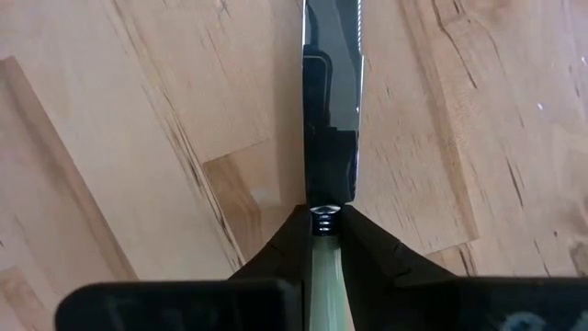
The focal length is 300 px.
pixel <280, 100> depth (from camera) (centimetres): 10.2
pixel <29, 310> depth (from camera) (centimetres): 12.3
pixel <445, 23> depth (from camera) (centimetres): 9.5
